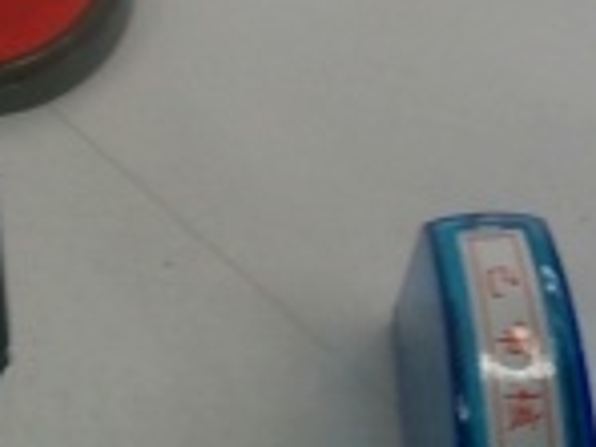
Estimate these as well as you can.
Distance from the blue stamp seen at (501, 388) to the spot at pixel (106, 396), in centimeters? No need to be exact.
9 cm
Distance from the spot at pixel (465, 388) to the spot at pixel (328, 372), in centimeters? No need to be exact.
6 cm
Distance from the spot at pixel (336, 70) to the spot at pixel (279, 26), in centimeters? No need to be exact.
2 cm
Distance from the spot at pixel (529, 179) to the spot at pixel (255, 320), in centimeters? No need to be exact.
7 cm
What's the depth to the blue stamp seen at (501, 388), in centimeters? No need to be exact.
12 cm
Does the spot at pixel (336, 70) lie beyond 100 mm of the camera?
yes
